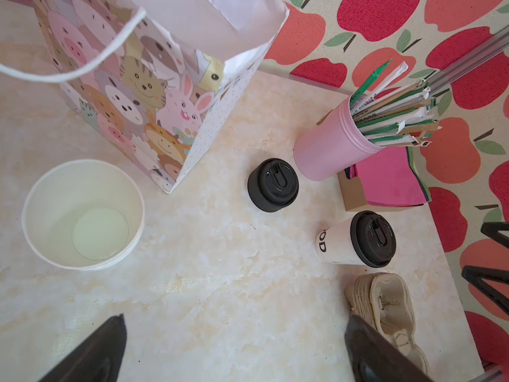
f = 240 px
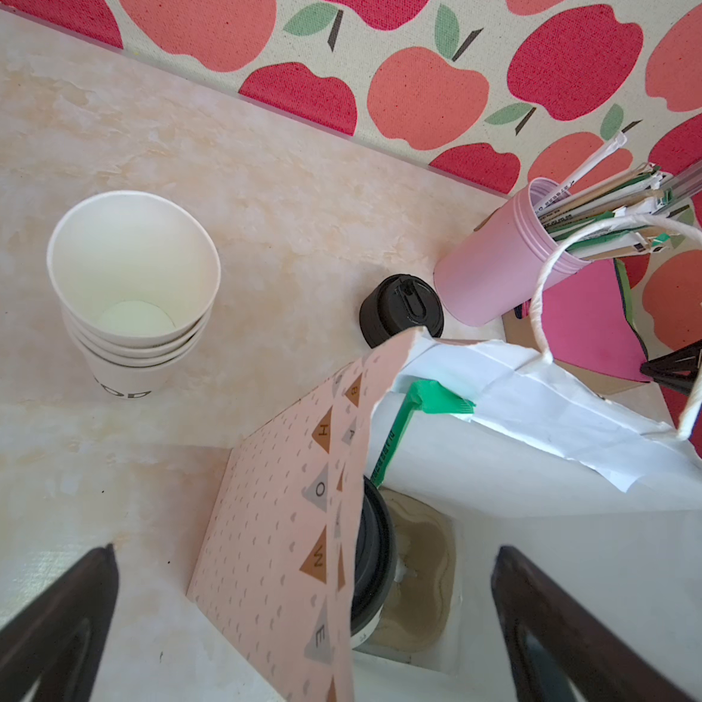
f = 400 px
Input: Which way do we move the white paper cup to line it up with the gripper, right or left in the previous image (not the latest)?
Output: right
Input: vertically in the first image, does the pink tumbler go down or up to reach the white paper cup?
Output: down
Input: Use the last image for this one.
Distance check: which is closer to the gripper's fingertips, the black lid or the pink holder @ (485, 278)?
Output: black lid
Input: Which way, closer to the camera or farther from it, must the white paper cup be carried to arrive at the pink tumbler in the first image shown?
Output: farther
